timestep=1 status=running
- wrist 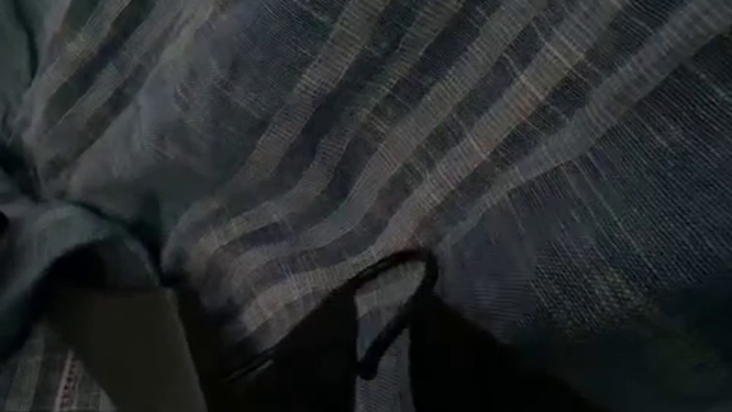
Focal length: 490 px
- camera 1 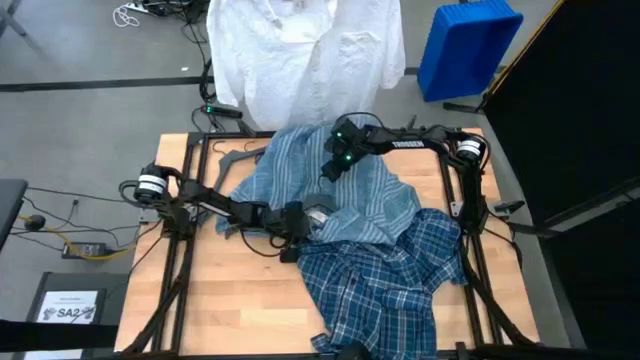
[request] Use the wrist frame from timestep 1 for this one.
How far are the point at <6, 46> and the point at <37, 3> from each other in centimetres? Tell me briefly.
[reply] Somewhere around 3.2 cm.
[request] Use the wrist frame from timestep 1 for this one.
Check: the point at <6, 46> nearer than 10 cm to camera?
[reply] No
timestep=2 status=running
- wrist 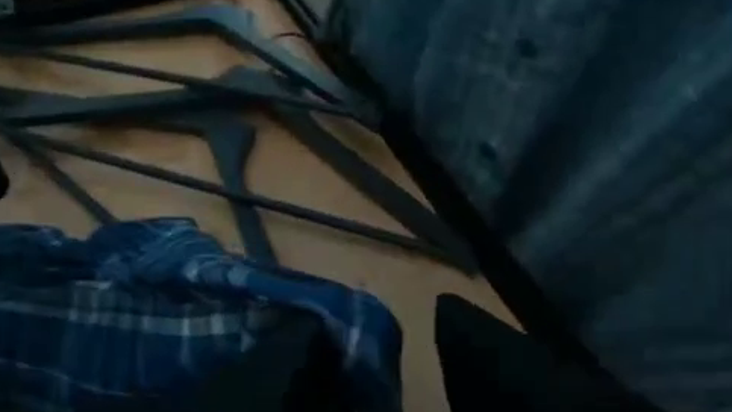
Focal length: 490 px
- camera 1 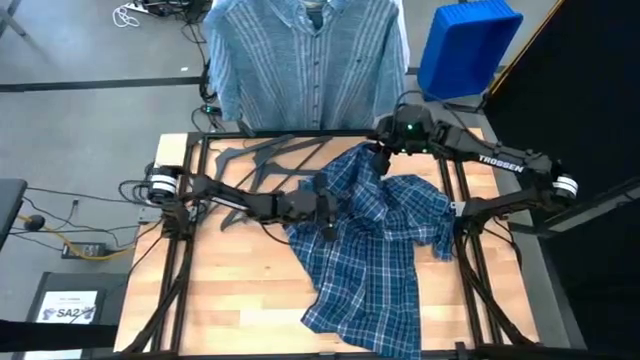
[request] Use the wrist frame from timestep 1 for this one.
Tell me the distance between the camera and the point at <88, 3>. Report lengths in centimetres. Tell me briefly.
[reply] Close to 19.1 cm.
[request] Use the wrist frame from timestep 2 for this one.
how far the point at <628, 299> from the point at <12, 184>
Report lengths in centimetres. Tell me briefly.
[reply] About 47.9 cm, straight-line.
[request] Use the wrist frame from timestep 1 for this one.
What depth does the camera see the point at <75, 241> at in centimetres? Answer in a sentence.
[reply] It's 18.7 cm away.
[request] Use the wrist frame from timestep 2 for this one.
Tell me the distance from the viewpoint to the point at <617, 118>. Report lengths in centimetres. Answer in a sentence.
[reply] I'd estimate 28.7 cm.
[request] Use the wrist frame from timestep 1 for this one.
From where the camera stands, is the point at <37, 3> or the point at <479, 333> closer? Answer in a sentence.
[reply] The closer one is the point at <479, 333>.
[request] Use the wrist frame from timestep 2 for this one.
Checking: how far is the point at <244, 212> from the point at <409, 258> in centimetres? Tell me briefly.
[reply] Best guess: 14.0 cm.
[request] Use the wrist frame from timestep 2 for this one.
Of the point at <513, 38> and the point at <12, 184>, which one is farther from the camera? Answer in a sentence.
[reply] The point at <12, 184> is further.
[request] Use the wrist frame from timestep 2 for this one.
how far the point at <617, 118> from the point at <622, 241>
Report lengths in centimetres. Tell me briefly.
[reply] About 7.6 cm, straight-line.
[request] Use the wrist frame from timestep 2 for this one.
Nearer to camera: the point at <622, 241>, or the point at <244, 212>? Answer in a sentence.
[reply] Pretty sure it's the point at <622, 241>.
